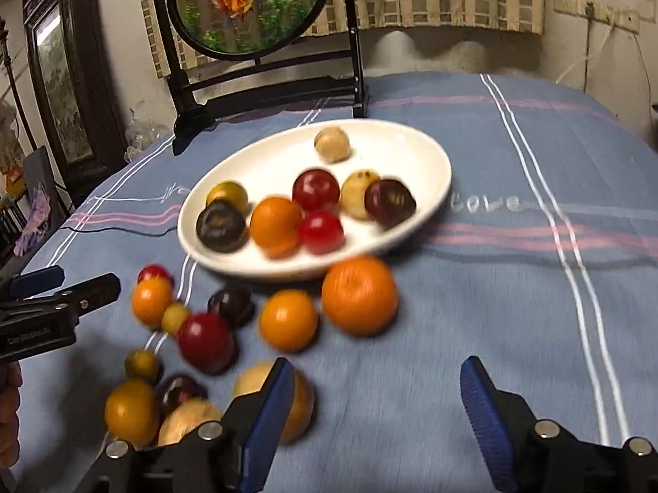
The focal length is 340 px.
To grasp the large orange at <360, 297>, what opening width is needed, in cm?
4.5
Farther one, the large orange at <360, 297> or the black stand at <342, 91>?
black stand
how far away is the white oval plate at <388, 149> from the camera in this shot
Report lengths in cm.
34.8
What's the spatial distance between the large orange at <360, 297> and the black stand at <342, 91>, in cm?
45.1
